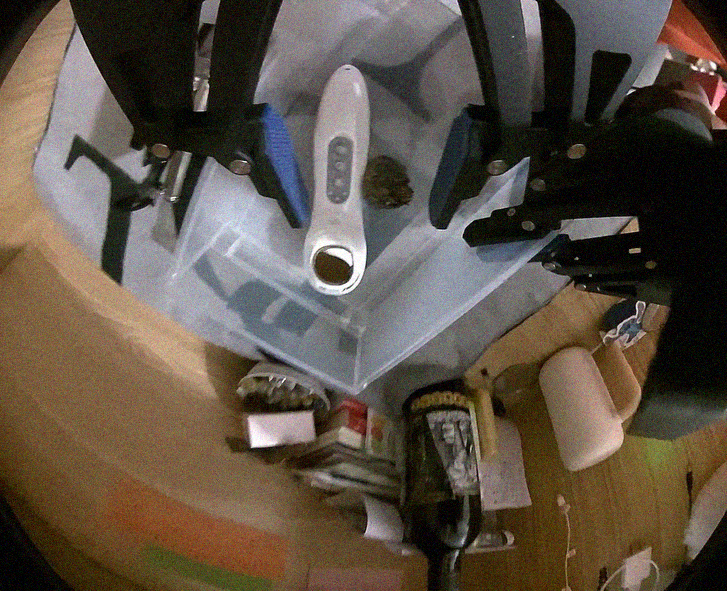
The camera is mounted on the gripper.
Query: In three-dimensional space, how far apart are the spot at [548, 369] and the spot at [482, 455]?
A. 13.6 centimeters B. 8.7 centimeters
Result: A. 13.6 centimeters
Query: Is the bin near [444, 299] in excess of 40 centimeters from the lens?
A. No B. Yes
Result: A. No
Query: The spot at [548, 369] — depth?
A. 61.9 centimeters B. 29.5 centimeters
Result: B. 29.5 centimeters
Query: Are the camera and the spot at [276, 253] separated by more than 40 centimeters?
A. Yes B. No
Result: B. No
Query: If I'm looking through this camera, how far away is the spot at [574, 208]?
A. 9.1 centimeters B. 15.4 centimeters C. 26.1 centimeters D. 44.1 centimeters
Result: A. 9.1 centimeters
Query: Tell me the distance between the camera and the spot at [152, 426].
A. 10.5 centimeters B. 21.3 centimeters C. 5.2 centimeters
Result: B. 21.3 centimeters
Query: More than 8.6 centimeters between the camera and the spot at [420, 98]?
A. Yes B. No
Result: A. Yes
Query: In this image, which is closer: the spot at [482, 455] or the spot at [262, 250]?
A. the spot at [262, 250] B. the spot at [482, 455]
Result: A. the spot at [262, 250]
